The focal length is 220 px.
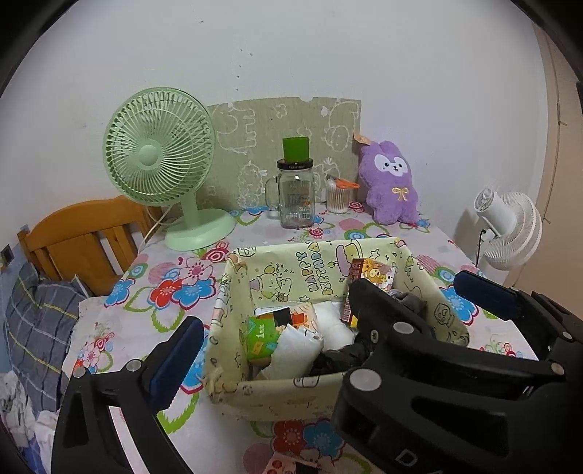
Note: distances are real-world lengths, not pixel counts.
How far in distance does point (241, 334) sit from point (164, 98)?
1.125ft

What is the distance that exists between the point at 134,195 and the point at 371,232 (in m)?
0.467

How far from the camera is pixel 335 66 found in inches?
15.37

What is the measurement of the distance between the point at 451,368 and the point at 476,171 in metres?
0.863

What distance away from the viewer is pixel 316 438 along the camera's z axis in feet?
0.500

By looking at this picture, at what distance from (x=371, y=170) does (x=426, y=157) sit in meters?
0.247

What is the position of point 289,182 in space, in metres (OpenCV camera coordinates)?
(-0.009, -0.139, 0.414)

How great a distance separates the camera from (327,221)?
49.1 cm

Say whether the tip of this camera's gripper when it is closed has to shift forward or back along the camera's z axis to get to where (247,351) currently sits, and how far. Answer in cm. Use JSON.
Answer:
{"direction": "forward", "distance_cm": 6.5}

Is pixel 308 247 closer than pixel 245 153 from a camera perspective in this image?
Yes

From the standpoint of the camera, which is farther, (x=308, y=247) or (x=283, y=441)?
(x=308, y=247)

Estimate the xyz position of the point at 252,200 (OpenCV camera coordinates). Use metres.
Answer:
(-0.109, -0.142, 0.572)

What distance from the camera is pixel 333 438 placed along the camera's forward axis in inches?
5.93

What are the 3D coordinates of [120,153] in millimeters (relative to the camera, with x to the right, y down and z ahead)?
(-284, -166, 257)

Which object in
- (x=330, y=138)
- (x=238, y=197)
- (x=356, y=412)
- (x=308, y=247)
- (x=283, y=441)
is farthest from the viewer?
(x=238, y=197)

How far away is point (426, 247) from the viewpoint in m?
0.392

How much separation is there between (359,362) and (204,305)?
22.4 centimetres

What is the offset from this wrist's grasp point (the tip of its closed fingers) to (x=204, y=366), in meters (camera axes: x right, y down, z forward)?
(-0.057, 0.036, -0.008)

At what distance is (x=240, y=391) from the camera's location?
109 mm

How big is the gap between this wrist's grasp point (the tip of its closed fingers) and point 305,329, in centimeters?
5.1

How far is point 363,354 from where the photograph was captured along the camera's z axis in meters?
0.170

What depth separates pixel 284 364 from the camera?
16.9 cm

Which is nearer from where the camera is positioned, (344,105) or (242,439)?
(242,439)

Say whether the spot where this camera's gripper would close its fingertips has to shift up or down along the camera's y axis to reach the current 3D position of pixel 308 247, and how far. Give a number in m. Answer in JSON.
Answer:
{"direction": "up", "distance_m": 0.042}

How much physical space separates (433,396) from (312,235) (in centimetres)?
41.3

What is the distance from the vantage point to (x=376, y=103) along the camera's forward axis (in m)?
0.448

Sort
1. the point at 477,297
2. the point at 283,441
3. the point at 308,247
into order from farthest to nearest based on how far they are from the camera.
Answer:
the point at 308,247, the point at 283,441, the point at 477,297
